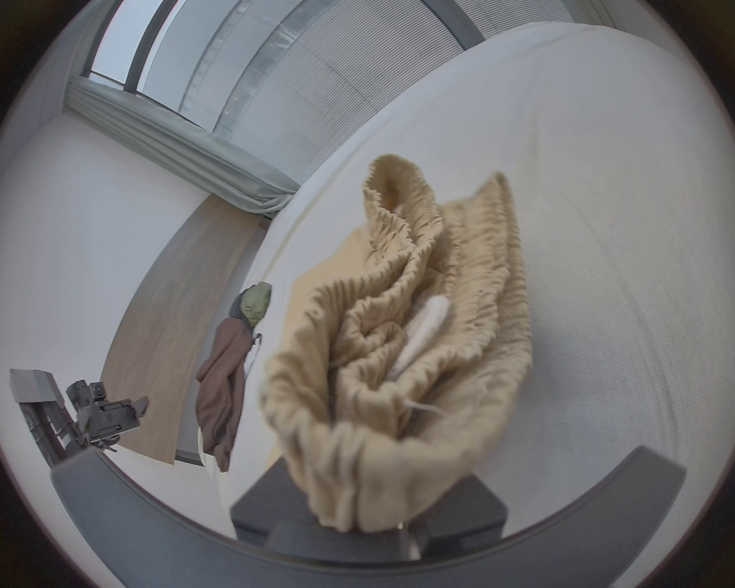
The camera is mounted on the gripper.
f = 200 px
Is the distance from the camera to the spot at pixel <304, 245> greater than the distance to the spot at pixel <220, 280>? Write 1 for yes and 0 for no.
0
Report the depth value at the spot at pixel <281, 268>.
Roughly 47.5 cm.
Is the spot at pixel <281, 224> more remote from the camera than the spot at pixel <376, 187>? Write 1 for yes and 0 for no.
1
Depth to the spot at pixel <539, 366>, please.
About 7.2 cm from the camera.
Along the viewing direction, how far away is the spot at pixel <446, 183>?
Maybe 17.0 cm.
Please compute the straight-line distance between the spot at pixel <304, 245> and the spot at pixel <376, 187>.
My estimate is 29.9 cm.
